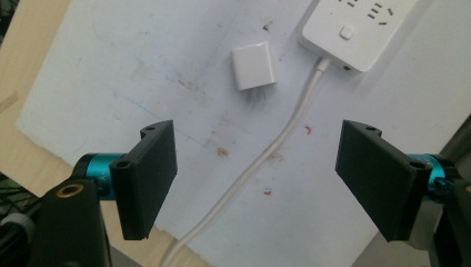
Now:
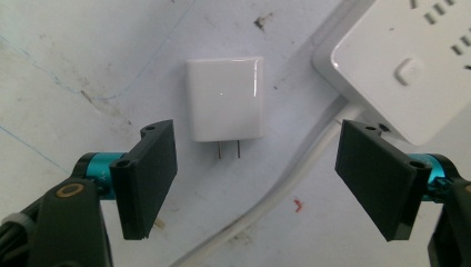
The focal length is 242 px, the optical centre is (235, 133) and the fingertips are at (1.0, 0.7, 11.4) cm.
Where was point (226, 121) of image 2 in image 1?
[254, 76]
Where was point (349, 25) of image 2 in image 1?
[310, 17]
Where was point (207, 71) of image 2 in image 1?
[241, 54]
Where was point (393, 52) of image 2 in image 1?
[336, 25]
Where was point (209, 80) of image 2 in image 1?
[243, 57]
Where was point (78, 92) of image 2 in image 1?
[177, 81]
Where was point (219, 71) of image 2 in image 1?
[247, 52]
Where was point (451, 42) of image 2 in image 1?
[366, 13]
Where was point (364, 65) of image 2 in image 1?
[321, 34]
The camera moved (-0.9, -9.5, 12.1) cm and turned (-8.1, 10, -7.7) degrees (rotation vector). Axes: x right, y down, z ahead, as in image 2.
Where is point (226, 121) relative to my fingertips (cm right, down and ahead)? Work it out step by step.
Same point in image 1: (254, 76)
Lens distortion: small
Corrected for the turn = (254, 76) rotated by (8.1, -10, 7.7) degrees = (222, 39)
Disparity in y = 39 − 121 = -82 px
Pixels from centre = 39 − 133 = -94 px
Depth = (focal length × move down − pixels from centre × move ahead) / disparity = (242 × (-9.5) − (-94) × 12.1) / (-82) = (-2299 − (-1137.4)) / (-82) = -1161.6 / (-82) = 14.2 cm
Right of the camera = (x − centre x) × depth / focal length = (226 − 235) × 14.2 / 242 = -0.5 cm
Down from the camera = (y − centre y) × depth / focal length = (121 − 133) × 14.2 / 242 = -0.7 cm
Offset = (right, down, depth) − fingertips = (-0.5, -0.7, 14.2) − (1.0, 0.7, 11.4) = (-1.5, -1.4, 2.8) cm
If I closed now, would that point be between the fingertips? no
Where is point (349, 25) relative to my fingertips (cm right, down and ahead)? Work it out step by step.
Same point in image 1: (310, 17)
Lens distortion: small
Corrected for the turn = (310, 17) rotated by (8.1, -10, 7.7) degrees = (287, -13)
Disparity in x = 287 − 349 = -62 px
Pixels from centre = 287 − 235 = 52 px
Depth = (focal length × move right − pixels from centre × move ahead) / disparity = (242 × (-0.9) − 52 × 12.1) / (-62) = (-217.8 − 629.2) / (-62) = -847 / (-62) = 13.7 cm
Right of the camera = (x − centre x) × depth / focal length = (349 − 235) × 13.7 / 242 = 6.5 cm
Down from the camera = (y − centre y) × depth / focal length = (25 − 133) × 13.7 / 242 = -6.1 cm
Offset = (right, down, depth) − fingertips = (6.5, -6.1, 13.7) − (1.0, 0.7, 11.4) = (5.5, -6.8, 2.3) cm
If I closed now, would that point be between the fingertips? no
